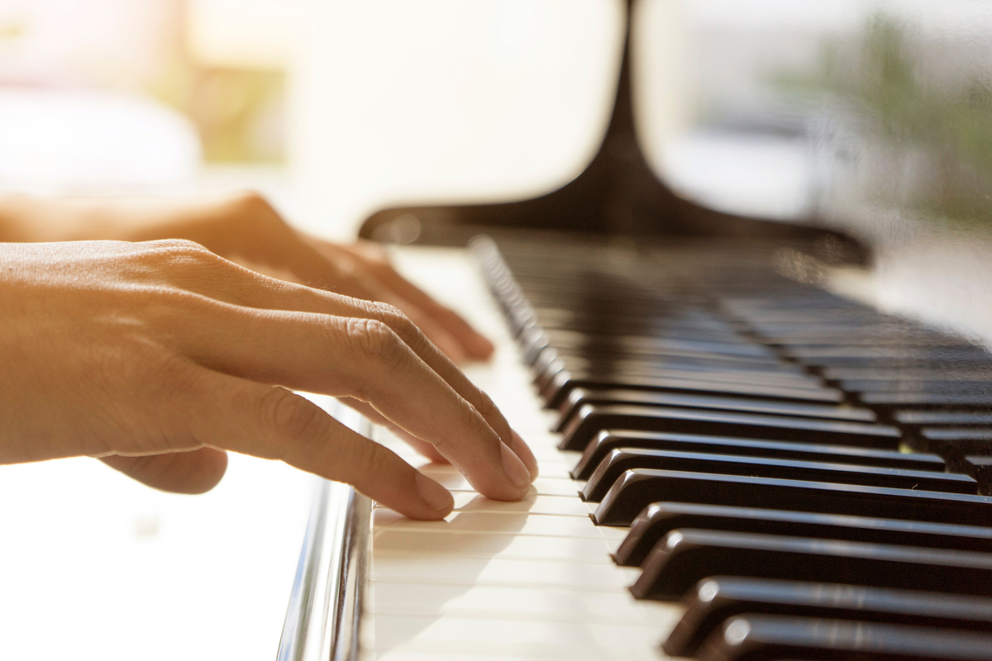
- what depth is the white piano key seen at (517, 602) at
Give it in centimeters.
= 24.9
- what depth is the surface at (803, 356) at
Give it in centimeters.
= 40.2
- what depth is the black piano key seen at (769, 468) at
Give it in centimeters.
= 30.4
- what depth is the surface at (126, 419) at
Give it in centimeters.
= 26.9
